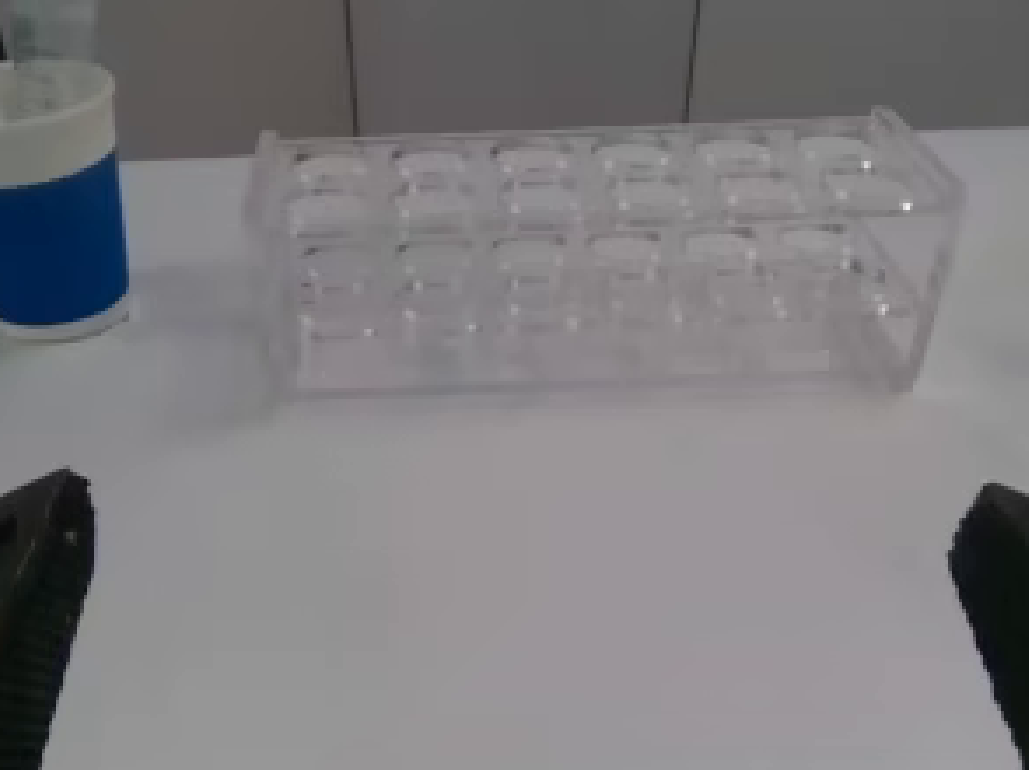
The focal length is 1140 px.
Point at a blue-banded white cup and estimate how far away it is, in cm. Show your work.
Position in the image: (22, 173)
Opposite edges: (4, 63), (25, 336)
Apparent span = √((25 − 4)² + (336 − 63)²) = 274 px
True span ≈ 10.4 cm
Distance = focal length × true span ÷ apparent span = 1140 × 10.4 ÷ 274 = 43.3 cm
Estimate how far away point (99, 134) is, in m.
0.417
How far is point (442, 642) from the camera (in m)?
0.322
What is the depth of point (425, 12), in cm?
129.9
